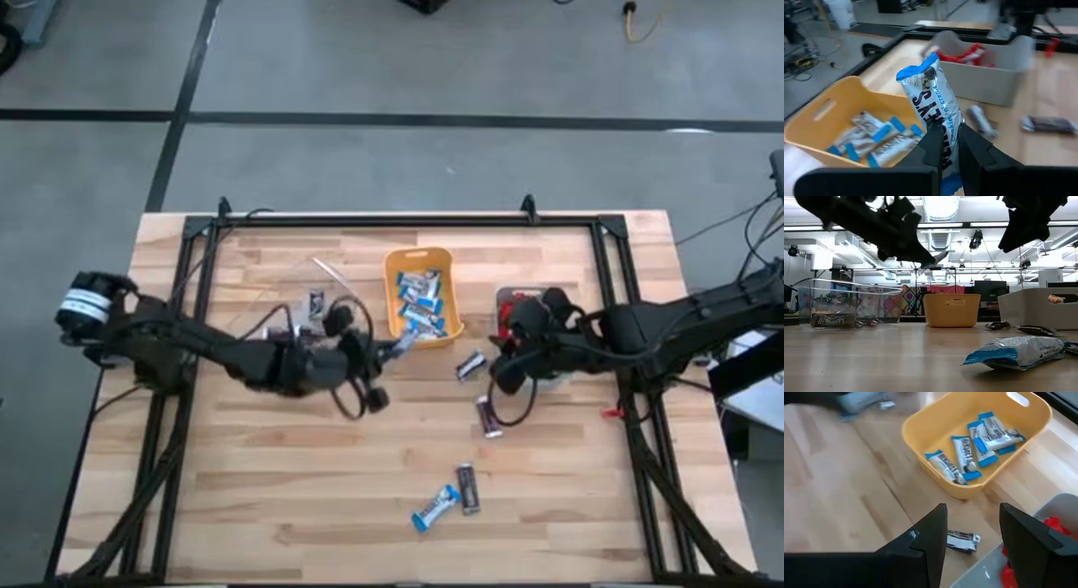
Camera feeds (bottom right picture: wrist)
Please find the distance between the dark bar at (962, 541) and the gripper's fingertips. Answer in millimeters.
165

